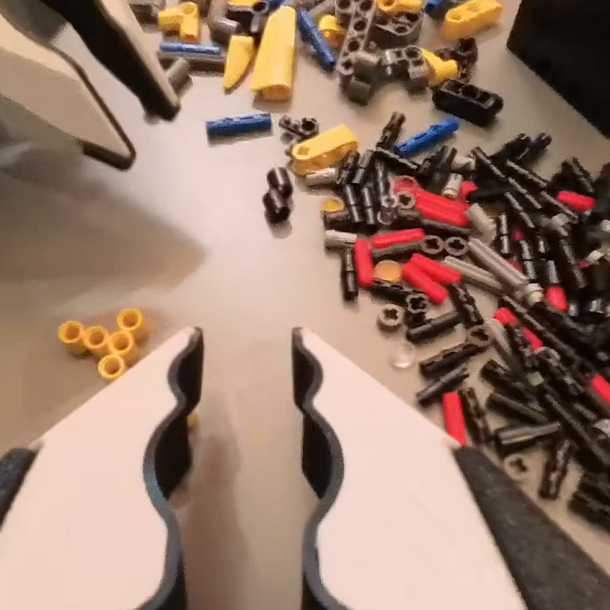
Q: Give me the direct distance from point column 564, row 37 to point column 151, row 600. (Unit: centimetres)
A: ~22.5cm
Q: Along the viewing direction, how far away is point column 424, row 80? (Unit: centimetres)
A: ~23.0cm
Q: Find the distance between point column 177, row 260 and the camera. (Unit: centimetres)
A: ~19.3cm
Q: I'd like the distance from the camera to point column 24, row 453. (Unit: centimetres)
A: ~8.8cm
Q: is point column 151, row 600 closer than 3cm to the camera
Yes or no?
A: No
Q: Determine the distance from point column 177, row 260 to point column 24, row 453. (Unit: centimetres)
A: ~11.1cm
